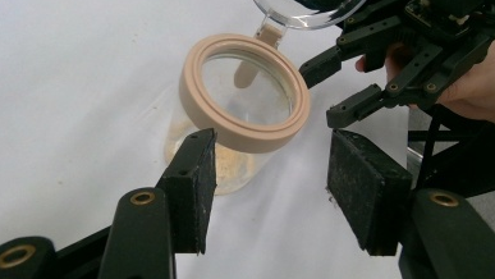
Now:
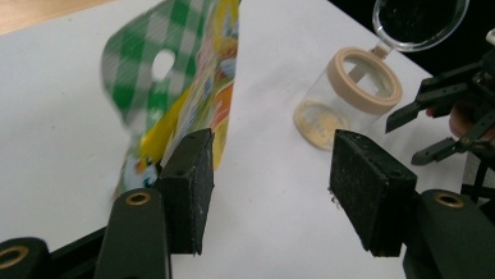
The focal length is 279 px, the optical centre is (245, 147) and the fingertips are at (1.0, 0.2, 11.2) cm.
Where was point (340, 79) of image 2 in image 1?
[193, 103]
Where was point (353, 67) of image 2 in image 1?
[239, 63]
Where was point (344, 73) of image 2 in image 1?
[199, 88]
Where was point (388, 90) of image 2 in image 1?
[290, 97]
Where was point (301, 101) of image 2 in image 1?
[170, 125]
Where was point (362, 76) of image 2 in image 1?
[254, 75]
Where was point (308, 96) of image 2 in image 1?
[179, 117]
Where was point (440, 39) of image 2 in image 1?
[359, 1]
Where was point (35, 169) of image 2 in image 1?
out of view
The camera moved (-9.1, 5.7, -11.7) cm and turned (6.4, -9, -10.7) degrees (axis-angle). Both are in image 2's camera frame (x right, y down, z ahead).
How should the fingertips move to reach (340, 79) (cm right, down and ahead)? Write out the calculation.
Same point in image 1: (193, 103)
Lens distortion: small
Without the rotation = (193, 103) rotated by (-6.4, 9, 10.7) degrees = (243, 130)
Shift in x = 243 - 340 = -97 px
Pixels from centre = 243 - 245 = -2 px
Depth = (focal length * move right - pixels from centre * move ahead) / shift = (279 * (-9.1) - (-2) * (-11.7)) / (-97) = (-2538.9 - 23.4) / (-97) = -2562.3 / (-97) = 26.4 cm
Right of the camera = (x - centre x) * depth / focal length = (340 - 245) * 26.4 / 279 = 9.0 cm
Down from the camera = (y - centre y) * depth / focal length = (79 - 147) * 26.4 / 279 = -6.4 cm
From the fingertips = (right, down, depth) - fingertips = (9.0, -6.4, 26.4) - (1.0, 0.2, 11.2) = (8.0, -6.6, 15.2) cm
Would the fingertips close on that exact spot? no
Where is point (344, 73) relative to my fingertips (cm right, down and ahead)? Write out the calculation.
Same point in image 1: (199, 88)
Lens distortion: small
Without the rotation = (199, 88) rotated by (-6.4, 9, 10.7) degrees = (252, 117)
Shift in x = 252 - 344 = -92 px
Pixels from centre = 252 - 245 = 7 px
Depth = (focal length * move right - pixels from centre * move ahead) / shift = (279 * (-9.1) - 7 * (-11.7)) / (-92) = (-2538.9 - (-81.9)) / (-92) = -2457 / (-92) = 26.7 cm
Right of the camera = (x - centre x) * depth / focal length = (344 - 245) * 26.7 / 279 = 9.5 cm
Down from the camera = (y - centre y) * depth / focal length = (73 - 147) * 26.7 / 279 = -7.1 cm
From the fingertips = (right, down, depth) - fingertips = (9.5, -7.1, 26.7) - (1.0, 0.2, 11.2) = (8.5, -7.3, 15.5) cm
Would the fingertips close on that exact spot? no
